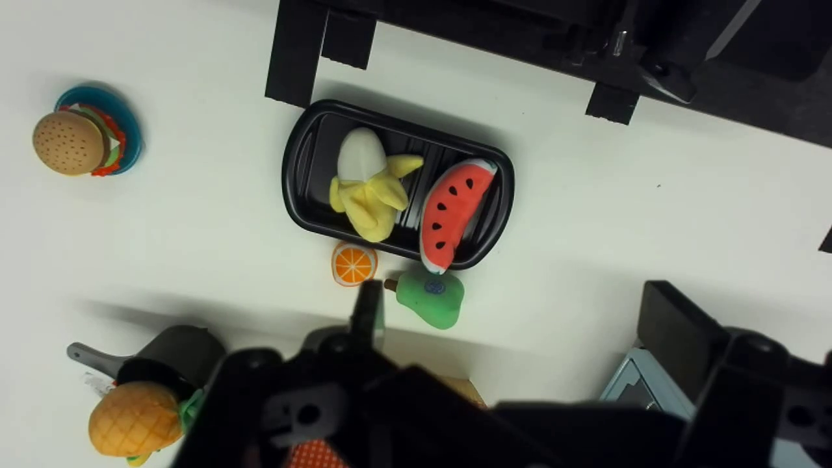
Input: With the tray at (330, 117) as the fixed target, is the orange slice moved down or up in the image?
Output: Up
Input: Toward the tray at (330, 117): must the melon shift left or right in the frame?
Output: Left
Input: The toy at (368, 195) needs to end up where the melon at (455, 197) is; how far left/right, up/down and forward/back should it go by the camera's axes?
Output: 9.3 centimeters to the right, 0.1 centimeters down, 0.6 centimeters forward
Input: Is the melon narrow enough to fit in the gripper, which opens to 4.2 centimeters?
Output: No
